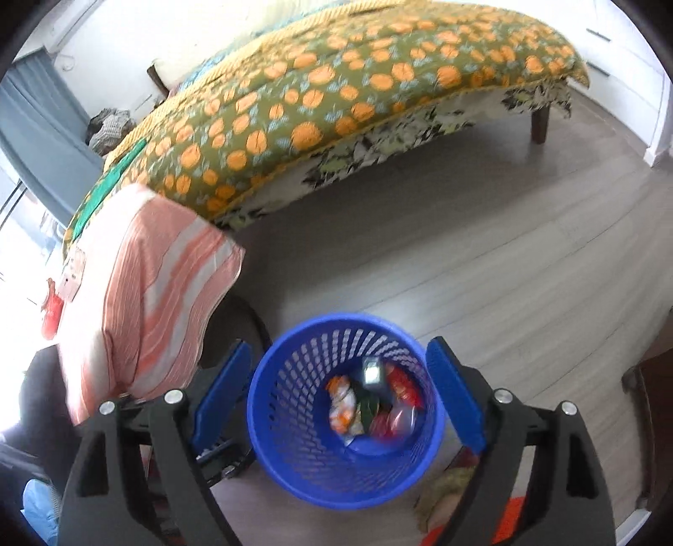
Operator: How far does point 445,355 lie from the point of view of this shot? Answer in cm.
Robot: 9.3 centimeters
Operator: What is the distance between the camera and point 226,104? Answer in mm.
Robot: 395 millimeters
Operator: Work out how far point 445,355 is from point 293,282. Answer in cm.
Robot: 62.7 centimeters
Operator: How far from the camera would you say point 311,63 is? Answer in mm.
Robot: 368 millimeters
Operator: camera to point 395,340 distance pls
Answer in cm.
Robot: 31.8 centimeters
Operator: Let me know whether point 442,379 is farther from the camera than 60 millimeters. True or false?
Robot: true
